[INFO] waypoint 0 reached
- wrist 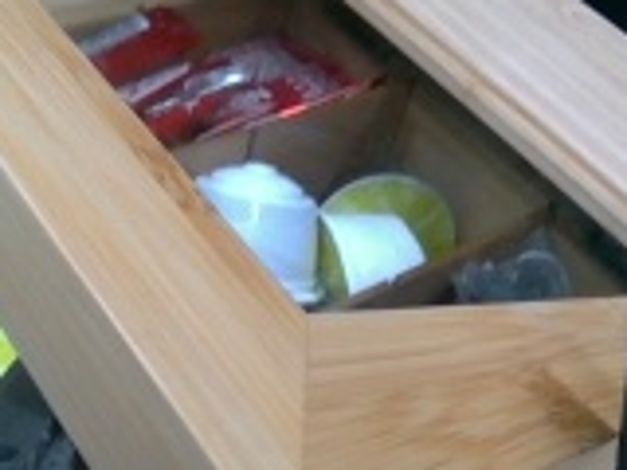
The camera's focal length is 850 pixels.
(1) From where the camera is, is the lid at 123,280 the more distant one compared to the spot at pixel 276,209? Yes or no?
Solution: No
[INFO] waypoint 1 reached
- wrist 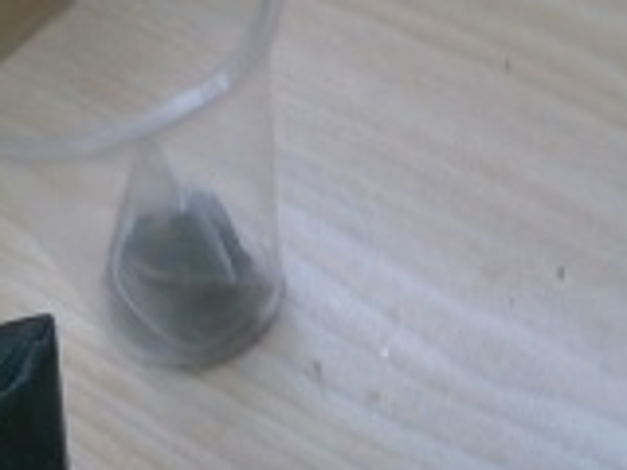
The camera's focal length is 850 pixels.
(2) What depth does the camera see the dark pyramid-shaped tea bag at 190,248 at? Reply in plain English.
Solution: Somewhere near 17.0 cm.
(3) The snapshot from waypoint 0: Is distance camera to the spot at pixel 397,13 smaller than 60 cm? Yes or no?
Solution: Yes
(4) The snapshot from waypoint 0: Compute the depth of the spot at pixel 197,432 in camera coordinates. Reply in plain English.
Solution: Depth: 6.8 cm.
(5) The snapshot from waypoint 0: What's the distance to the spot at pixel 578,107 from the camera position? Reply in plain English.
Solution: I'd say 45.1 cm.
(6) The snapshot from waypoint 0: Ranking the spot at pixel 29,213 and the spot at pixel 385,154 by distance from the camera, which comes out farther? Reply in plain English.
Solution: It would be the spot at pixel 385,154.
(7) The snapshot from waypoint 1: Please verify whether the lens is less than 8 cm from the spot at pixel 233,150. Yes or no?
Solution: No
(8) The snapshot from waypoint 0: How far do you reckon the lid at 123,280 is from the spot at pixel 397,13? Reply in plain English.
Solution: About 26.2 cm, straight-line.
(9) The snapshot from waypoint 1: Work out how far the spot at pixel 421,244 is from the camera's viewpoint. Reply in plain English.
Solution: About 22.9 cm.
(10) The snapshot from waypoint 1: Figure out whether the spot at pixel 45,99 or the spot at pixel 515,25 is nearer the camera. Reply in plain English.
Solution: The spot at pixel 45,99 is the nearer one.
